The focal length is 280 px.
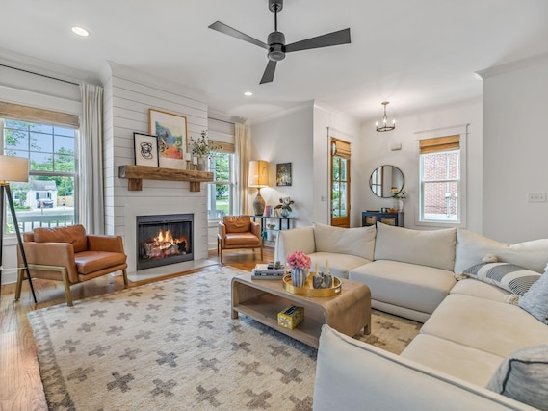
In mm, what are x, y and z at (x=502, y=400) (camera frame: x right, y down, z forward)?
(434, 373, 548)

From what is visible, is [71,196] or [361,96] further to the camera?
[361,96]

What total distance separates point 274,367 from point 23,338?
1973 mm

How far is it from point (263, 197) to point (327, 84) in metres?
2.68

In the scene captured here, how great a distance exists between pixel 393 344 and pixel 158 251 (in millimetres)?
3422

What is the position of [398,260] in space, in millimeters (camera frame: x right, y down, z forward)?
(1287, 572, 2943)

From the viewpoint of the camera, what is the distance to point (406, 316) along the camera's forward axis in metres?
2.44

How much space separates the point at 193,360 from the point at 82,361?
74cm

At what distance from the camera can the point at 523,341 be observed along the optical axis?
138 centimetres

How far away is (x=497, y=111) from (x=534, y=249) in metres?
2.33

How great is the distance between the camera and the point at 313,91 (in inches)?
185

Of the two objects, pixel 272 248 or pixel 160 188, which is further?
pixel 272 248

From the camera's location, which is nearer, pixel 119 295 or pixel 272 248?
pixel 119 295

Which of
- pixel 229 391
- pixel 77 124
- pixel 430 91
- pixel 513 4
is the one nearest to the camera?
pixel 229 391

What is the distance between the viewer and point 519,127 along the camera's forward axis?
11.8 ft

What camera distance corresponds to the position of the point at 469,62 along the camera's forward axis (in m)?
3.68

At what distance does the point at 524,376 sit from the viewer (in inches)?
24.5

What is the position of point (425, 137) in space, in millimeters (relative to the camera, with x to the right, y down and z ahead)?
(3012, -1368, 5678)

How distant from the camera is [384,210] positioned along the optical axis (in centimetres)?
613

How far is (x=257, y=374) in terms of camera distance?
1707 millimetres

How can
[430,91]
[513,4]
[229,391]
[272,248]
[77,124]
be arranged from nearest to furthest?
1. [229,391]
2. [513,4]
3. [77,124]
4. [430,91]
5. [272,248]

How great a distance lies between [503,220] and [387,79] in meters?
2.50

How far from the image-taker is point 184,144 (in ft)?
14.5
